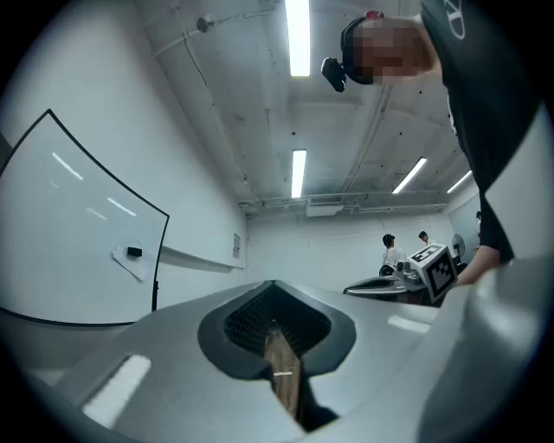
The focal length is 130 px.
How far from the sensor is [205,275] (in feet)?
6.11

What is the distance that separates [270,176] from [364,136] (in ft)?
7.02

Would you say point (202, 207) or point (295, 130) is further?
point (295, 130)

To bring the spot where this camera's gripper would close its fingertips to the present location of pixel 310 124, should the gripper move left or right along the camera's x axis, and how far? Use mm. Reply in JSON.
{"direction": "right", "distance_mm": 579}

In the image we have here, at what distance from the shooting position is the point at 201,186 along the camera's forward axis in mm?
1752

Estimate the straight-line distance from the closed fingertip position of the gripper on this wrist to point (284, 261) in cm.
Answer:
348.2

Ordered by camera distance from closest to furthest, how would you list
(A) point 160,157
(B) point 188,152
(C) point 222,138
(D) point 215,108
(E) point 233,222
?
(A) point 160,157 < (D) point 215,108 < (B) point 188,152 < (C) point 222,138 < (E) point 233,222

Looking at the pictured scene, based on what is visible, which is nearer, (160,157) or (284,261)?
(160,157)

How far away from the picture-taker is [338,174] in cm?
289.8

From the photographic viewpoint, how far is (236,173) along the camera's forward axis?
2434 millimetres

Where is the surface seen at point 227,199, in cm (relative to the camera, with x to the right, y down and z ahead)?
(-103.2, -45.9, 266.0)

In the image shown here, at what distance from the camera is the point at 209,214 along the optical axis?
1.97 meters

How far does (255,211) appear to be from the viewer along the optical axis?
3.78 meters

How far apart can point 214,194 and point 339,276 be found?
3.54 meters

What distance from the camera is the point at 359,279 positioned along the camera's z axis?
3.02 m

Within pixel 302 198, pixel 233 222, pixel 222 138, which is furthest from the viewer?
pixel 302 198

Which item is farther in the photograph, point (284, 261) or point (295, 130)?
point (284, 261)

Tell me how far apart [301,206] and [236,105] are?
299.8cm

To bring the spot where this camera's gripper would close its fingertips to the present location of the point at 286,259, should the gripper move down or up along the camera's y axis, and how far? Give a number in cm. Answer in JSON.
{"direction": "down", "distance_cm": 98.4}

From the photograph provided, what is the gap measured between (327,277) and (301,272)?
2.326ft

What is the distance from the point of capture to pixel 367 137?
2.00 meters

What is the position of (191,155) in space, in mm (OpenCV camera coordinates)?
(-1157, -908, 1508)

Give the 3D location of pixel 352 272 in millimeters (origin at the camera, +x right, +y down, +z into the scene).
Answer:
(2093, 1396, 3122)

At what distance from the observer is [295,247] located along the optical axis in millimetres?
3545

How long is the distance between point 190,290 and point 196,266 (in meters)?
0.35

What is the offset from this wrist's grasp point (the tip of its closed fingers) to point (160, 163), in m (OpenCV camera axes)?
(-1.172, -0.640, 0.891)

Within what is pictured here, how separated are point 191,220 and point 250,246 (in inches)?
90.82
